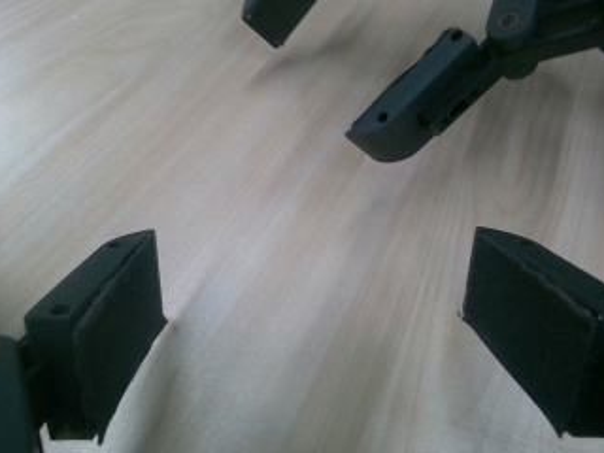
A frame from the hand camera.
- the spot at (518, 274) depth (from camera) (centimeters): 8
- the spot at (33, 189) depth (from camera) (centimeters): 13
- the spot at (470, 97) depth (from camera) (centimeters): 12
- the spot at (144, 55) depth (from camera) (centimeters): 18
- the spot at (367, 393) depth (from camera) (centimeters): 12
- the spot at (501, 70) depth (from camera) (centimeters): 12
